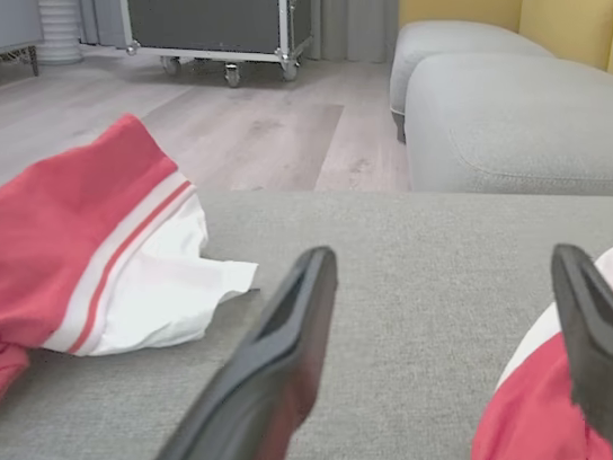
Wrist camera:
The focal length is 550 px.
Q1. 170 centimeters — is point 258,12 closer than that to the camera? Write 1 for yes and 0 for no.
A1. 0

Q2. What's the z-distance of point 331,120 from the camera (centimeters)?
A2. I'd say 224.5 centimeters.

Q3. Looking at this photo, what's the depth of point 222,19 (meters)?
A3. Around 2.651 meters.

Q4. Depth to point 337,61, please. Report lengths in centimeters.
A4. Around 355.2 centimeters.

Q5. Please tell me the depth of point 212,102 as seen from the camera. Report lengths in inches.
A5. Maybe 98.4 inches.

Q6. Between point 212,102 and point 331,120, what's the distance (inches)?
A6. About 22.1 inches apart.

